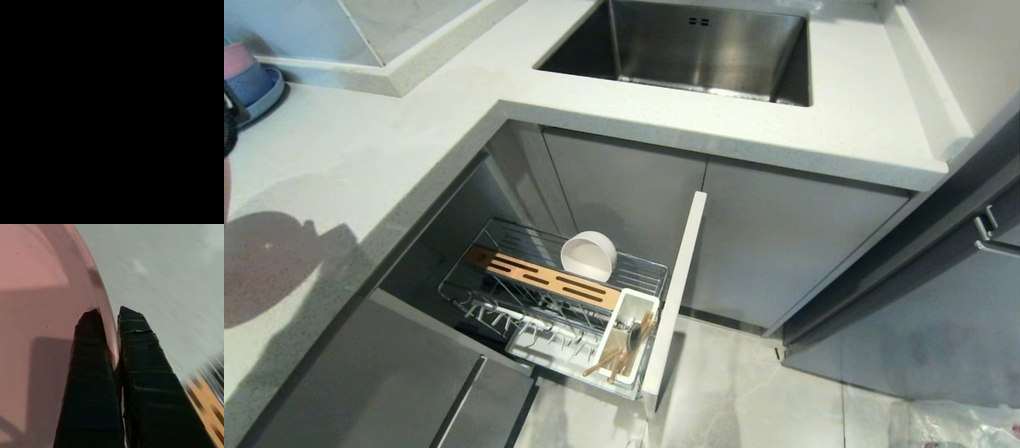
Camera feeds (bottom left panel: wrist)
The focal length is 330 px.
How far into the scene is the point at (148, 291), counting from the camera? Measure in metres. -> Roughly 0.253 metres from the viewpoint.
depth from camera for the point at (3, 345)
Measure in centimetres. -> The camera is 17.7 centimetres from the point at (3, 345).
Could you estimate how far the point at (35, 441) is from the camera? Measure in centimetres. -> Close to 17.4 centimetres.
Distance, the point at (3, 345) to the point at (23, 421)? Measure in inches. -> Somewhere around 1.7 inches.
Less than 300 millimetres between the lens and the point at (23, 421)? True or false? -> True
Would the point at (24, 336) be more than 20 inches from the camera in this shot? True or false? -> False
